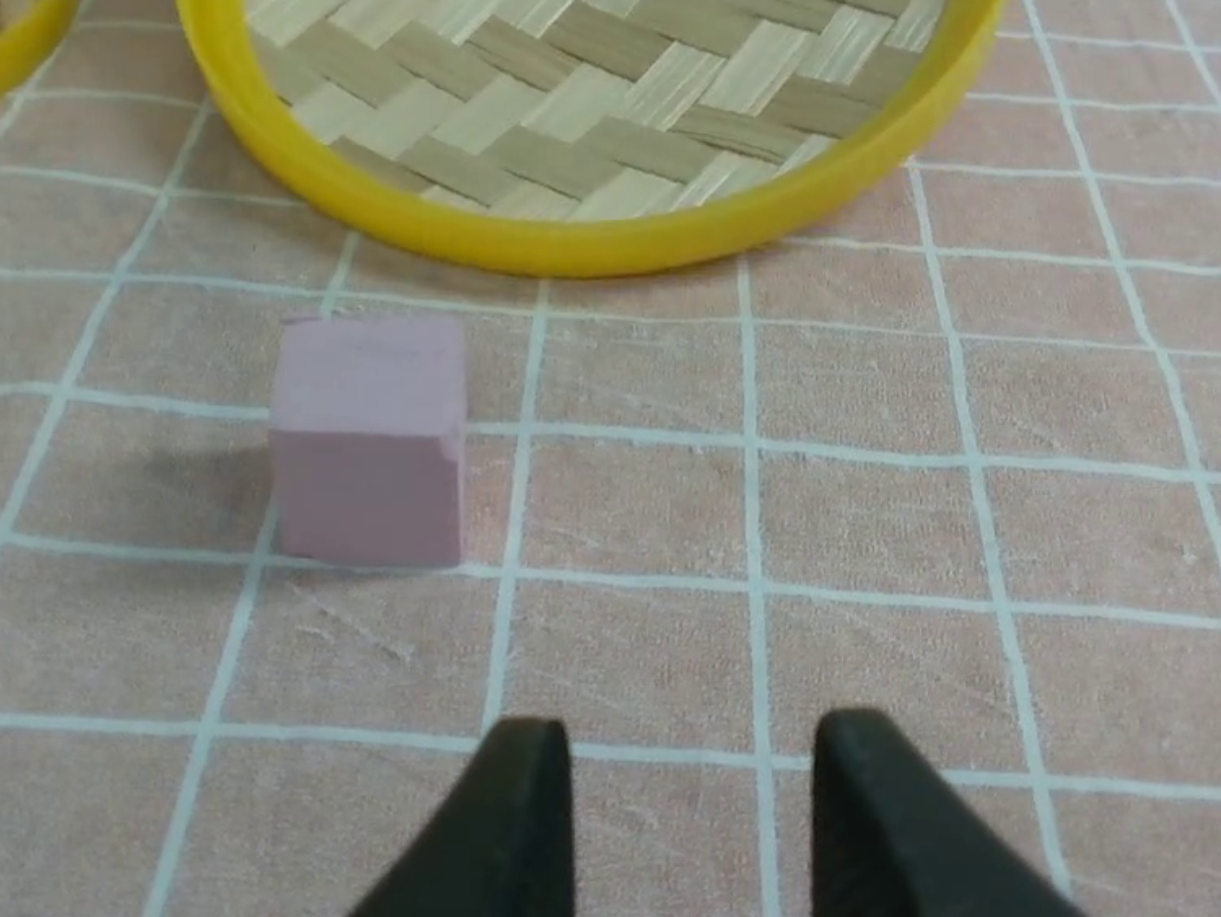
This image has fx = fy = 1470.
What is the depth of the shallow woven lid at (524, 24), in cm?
40.1
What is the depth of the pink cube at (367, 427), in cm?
28.2
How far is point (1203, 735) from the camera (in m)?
0.265
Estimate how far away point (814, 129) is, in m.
0.362
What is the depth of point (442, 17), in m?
0.415
